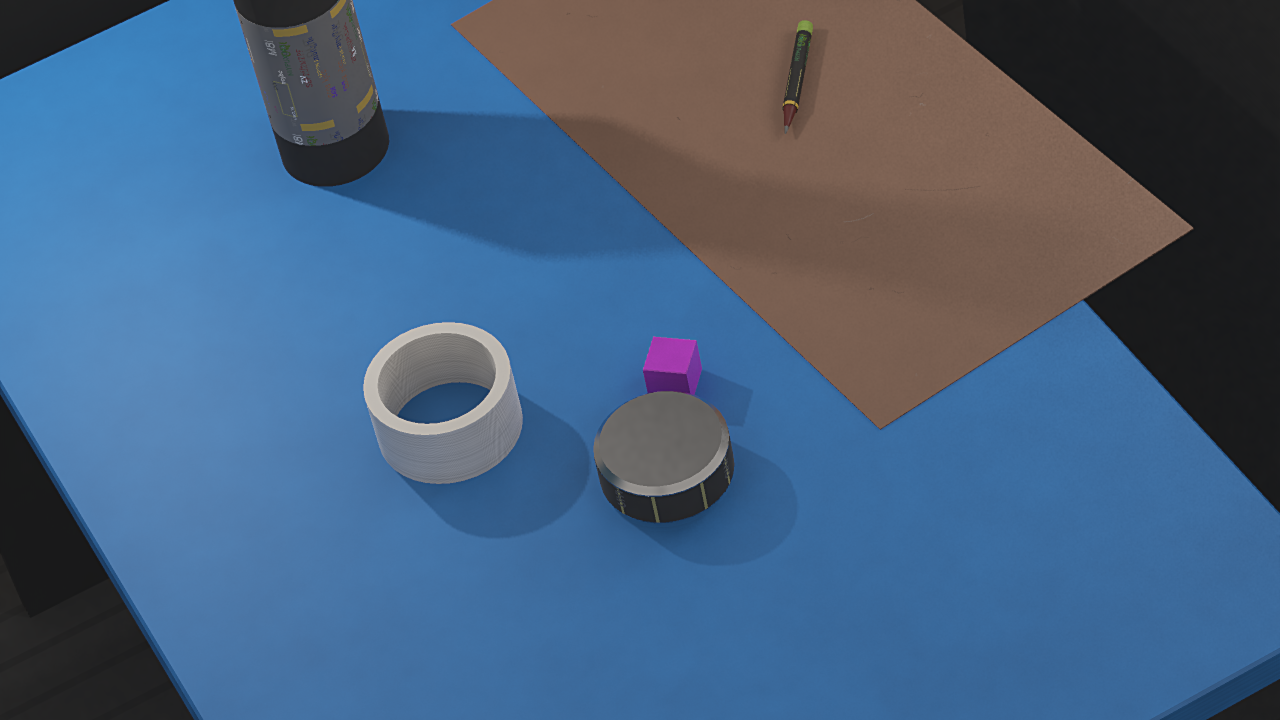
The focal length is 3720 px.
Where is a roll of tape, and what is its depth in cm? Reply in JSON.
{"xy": [432, 367], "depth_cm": 239.1}
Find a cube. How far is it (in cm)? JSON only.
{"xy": [672, 365], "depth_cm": 234.8}
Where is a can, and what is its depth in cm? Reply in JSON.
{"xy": [664, 456], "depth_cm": 229.1}
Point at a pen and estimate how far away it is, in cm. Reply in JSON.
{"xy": [797, 72], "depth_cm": 253.3}
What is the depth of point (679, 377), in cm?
234.7
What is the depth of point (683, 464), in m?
2.284
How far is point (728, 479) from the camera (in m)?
2.305
